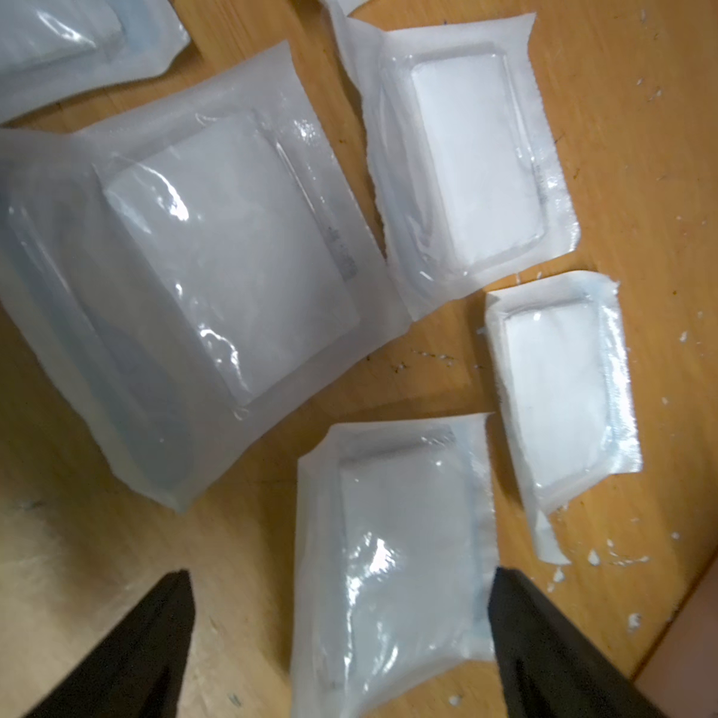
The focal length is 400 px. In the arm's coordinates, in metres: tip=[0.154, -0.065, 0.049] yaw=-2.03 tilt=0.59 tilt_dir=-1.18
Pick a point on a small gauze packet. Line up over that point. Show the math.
Small gauze packet: at (473, 200)
Where the gripper would land: (276, 513)
Gap right in the picture: about 0.085 m
Gap up in the picture: about 0.111 m
Picture right, in the arm's axes = (cos(yaw), sin(yaw)) = (cos(-2.03), sin(-2.03)) = (-0.443, -0.896)
Picture up, in the arm's axes = (-sin(yaw), cos(yaw)) = (0.896, -0.443)
Move = gap right * picture right + gap up * picture up = 0.085 * (-0.443, -0.896) + 0.111 * (0.896, -0.443) = (0.062, -0.125) m
Goal = tip + move = (0.154, -0.065) + (0.062, -0.125) = (0.216, -0.190) m
Distance to move = sqrt(0.062^2 + (-0.125)^2) = 0.140 m
Lined up before the move (within 0.02 m)? 0.140 >= 0.02, so no
